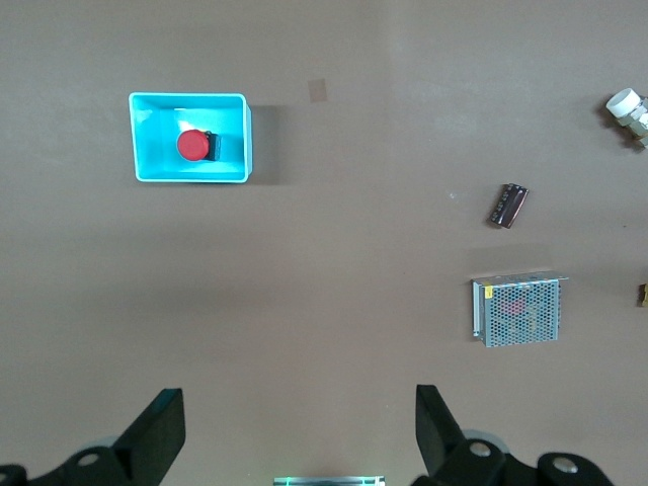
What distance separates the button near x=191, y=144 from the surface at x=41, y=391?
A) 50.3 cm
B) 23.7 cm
A)
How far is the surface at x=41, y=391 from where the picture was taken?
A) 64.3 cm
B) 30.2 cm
A)
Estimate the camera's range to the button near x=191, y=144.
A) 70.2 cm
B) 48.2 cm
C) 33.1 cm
B)
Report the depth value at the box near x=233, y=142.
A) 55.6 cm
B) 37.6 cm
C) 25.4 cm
A)
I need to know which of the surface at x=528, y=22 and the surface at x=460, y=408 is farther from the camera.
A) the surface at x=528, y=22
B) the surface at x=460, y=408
B)
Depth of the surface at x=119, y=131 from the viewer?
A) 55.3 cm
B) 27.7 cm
A)
